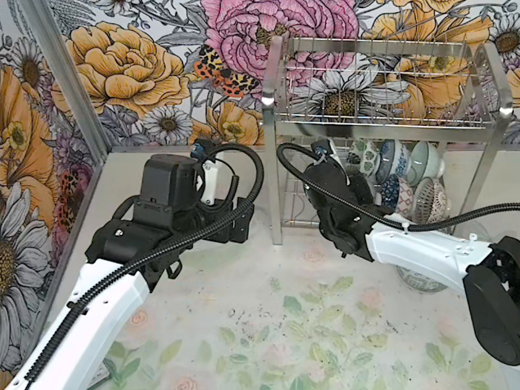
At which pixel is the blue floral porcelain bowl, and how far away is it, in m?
(402, 154), 1.054 m
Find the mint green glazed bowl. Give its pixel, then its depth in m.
(425, 161), 1.052 m
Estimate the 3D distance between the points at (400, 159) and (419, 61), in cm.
23.0
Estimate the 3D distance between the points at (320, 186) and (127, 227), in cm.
30.5
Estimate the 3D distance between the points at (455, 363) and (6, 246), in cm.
86.3
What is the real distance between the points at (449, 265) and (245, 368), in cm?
47.4
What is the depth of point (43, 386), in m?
0.417
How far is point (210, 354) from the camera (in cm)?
88.6
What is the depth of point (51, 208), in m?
1.031
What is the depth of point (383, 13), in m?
0.989
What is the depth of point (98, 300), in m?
0.472
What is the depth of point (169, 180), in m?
0.555
